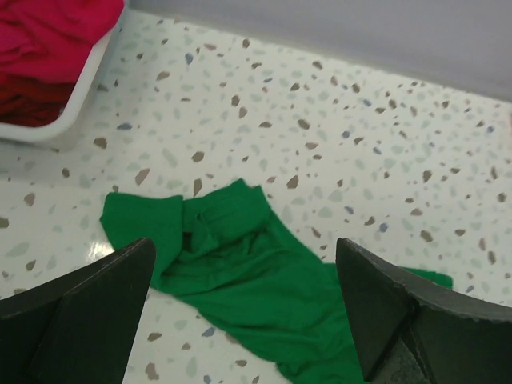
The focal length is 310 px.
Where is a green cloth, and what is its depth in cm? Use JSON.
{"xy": [230, 260], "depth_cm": 37.6}
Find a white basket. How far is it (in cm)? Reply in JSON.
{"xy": [58, 135], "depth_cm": 30.6}
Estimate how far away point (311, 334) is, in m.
0.37
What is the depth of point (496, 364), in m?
0.05
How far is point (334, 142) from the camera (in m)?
0.49
